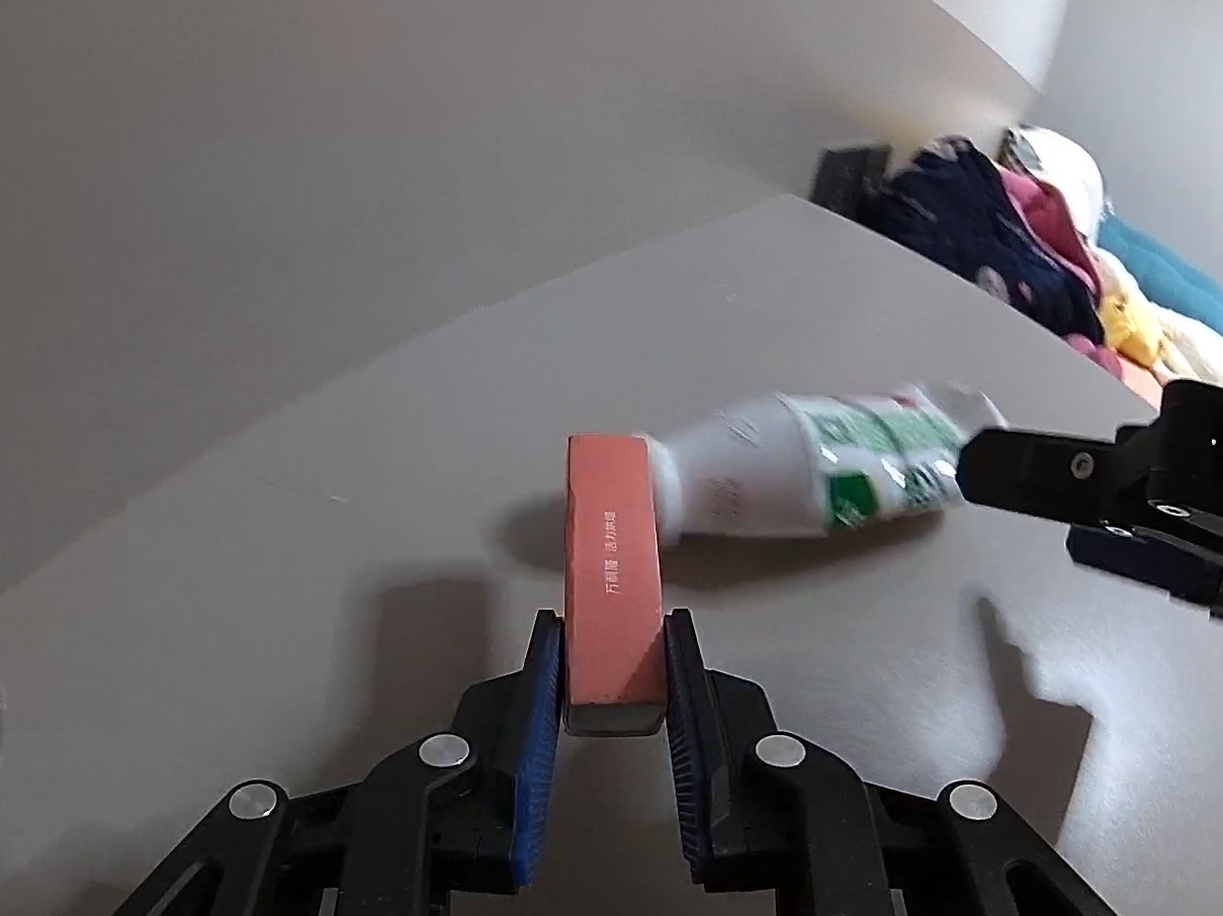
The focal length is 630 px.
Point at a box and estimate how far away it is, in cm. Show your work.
Location: (614, 578)
Opposite edges: (564, 585), (659, 584)
Apparent size = √((659 − 564)² + (585 − 584)²) = 95 px
Physical size ≈ 1.9 cm
Distance = focal length × physical size ÷ apparent size = 630 × 1.9 ÷ 95 = 12.6 cm
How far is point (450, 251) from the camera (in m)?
0.24
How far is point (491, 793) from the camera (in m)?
0.08
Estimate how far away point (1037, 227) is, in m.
0.51
